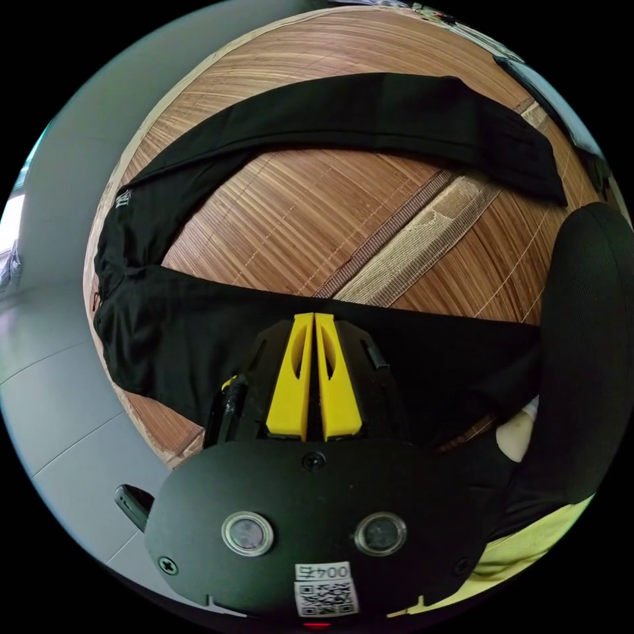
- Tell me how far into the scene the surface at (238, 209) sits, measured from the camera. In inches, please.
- The depth is 7.3 in.
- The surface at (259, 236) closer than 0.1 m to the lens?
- No
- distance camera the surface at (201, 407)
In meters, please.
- About 0.259 m.
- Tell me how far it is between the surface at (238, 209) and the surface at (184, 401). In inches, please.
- Somewhere around 12.9 in.
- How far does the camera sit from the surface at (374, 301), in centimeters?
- That's 16.7 cm.
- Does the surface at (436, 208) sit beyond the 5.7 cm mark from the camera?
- Yes
